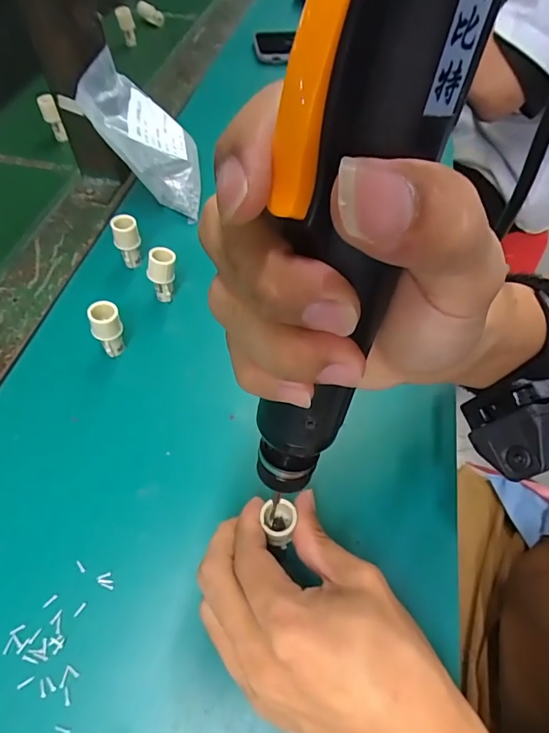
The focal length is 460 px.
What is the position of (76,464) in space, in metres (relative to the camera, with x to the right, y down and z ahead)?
(-0.123, 0.061, 0.285)

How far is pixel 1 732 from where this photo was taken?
21.0 centimetres

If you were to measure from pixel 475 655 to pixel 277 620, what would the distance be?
11.33 inches

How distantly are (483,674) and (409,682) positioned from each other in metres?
0.241

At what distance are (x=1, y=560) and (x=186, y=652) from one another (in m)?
0.113

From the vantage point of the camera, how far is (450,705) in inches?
7.16

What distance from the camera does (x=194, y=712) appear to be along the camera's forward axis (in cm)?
21.8

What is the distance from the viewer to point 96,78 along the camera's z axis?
36.3 centimetres

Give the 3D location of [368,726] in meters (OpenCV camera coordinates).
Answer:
(0.037, 0.140, 0.179)

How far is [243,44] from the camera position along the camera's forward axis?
1.954ft

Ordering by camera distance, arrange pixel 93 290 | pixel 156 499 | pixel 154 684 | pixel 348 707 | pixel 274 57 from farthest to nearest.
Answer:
1. pixel 274 57
2. pixel 93 290
3. pixel 156 499
4. pixel 154 684
5. pixel 348 707

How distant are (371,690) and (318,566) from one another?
0.053 metres

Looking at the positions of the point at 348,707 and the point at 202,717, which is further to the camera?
the point at 202,717

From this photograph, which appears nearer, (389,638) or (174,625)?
(389,638)

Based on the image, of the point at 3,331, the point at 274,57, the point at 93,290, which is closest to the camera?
the point at 3,331

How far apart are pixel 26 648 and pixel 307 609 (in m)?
0.148

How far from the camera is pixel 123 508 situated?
0.892ft

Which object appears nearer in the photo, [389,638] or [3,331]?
[389,638]

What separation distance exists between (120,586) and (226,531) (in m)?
0.069

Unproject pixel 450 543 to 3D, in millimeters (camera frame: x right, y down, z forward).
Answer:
(106, 107, 279)

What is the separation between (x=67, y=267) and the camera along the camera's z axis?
373 mm

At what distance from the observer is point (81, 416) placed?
304mm

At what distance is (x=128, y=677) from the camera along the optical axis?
0.737 feet
